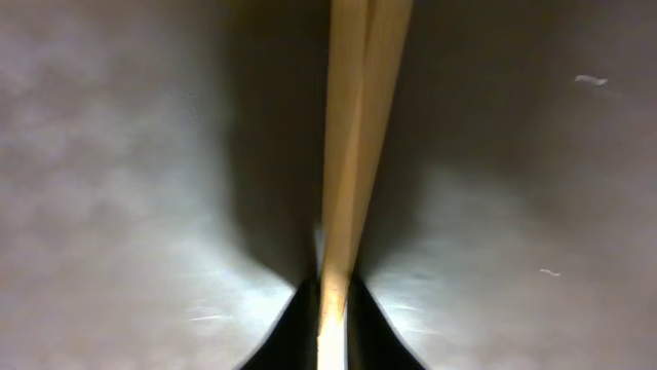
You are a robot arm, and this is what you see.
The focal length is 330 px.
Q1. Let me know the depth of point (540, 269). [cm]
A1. Maybe 9.2 cm.

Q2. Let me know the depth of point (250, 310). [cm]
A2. Maybe 10.1 cm.

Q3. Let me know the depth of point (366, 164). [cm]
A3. Maybe 8.2 cm.

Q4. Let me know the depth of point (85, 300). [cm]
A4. Maybe 10.2 cm.

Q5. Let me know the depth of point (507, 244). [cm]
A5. Maybe 9.0 cm.

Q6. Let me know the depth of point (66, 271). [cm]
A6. Maybe 9.8 cm.

